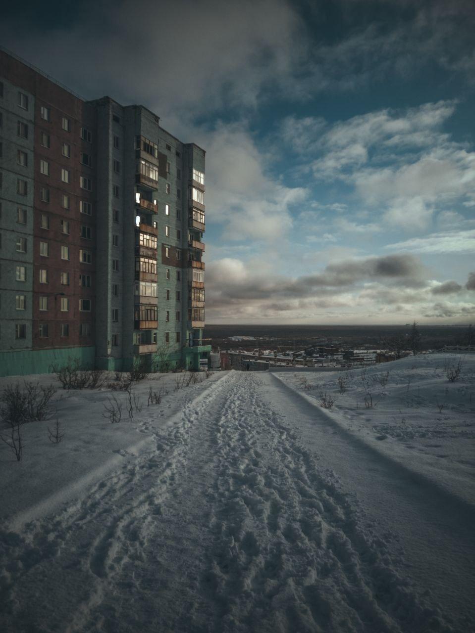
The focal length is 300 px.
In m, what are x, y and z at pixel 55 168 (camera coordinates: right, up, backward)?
(-15.76, 12.82, -25.78)

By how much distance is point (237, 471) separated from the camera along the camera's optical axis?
5418mm

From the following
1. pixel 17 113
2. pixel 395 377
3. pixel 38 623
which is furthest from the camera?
pixel 17 113

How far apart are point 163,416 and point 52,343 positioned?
21.4 metres

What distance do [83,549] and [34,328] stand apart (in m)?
25.6

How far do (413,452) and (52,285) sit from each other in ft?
92.6

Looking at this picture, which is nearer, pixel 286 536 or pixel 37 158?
pixel 286 536

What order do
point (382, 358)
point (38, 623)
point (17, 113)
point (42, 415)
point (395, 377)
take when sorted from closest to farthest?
point (38, 623) < point (42, 415) < point (395, 377) < point (17, 113) < point (382, 358)

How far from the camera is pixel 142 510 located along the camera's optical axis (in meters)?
4.14

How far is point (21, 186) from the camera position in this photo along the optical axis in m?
23.4

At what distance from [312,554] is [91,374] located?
15103 mm

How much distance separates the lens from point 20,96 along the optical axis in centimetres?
2342

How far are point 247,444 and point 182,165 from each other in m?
39.1

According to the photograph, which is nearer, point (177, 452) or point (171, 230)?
point (177, 452)

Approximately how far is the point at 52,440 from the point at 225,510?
4.44 meters

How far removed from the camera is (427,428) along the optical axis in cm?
744

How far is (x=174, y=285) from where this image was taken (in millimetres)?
36719

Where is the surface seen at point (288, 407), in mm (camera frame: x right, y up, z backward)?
(1884, -3374, -10977)

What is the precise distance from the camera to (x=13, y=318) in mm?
22922

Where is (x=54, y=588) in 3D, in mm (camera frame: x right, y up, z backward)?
(-1764, -2620, -2861)

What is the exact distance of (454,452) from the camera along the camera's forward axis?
5.82 m

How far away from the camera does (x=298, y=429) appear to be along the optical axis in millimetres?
8008
